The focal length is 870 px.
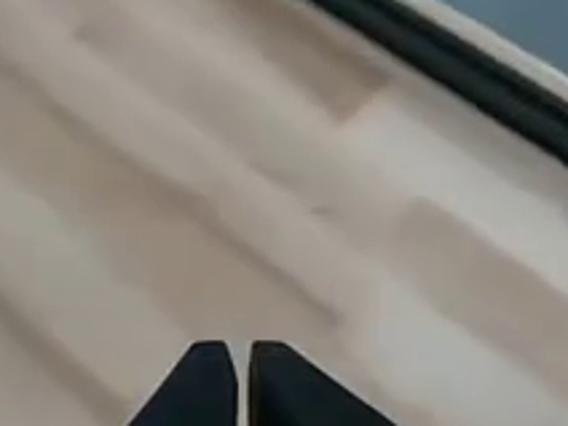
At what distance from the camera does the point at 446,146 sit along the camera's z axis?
1.472 feet

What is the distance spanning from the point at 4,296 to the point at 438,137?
9.27 inches

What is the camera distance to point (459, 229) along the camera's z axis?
43.1 centimetres

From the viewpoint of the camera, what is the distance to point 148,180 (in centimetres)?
45.6

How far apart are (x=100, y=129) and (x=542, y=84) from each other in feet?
0.74

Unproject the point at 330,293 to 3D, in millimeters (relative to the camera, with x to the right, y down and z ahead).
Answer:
(21, 39, 423)

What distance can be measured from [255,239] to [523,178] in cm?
13.3

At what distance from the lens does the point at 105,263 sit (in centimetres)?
43.9

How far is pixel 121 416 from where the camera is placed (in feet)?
1.33

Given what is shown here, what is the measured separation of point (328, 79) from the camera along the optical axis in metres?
0.47

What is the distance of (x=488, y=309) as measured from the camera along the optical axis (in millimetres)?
413

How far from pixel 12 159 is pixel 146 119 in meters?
0.08

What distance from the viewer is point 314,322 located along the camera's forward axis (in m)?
0.42

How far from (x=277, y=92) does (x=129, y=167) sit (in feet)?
0.29

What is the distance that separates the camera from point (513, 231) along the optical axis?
1.403ft

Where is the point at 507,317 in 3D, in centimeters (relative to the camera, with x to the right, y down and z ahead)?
(10.0, 4.8, 41.1)

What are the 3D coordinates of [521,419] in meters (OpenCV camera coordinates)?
(0.102, 0.090, 0.392)

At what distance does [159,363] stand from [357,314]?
3.83 inches
